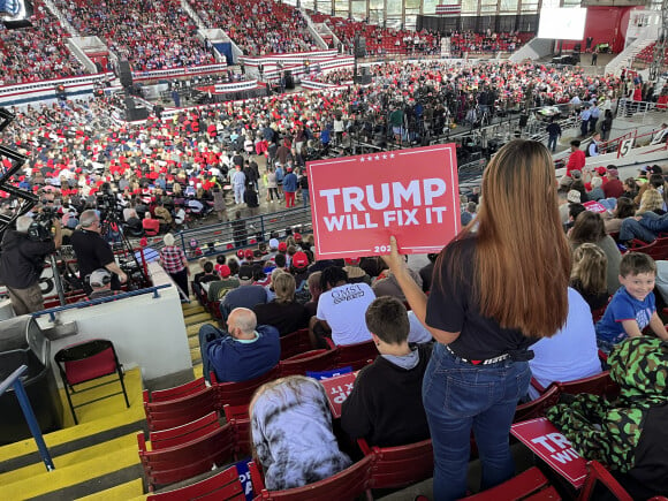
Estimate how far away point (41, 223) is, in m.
4.734
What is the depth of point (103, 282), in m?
5.129
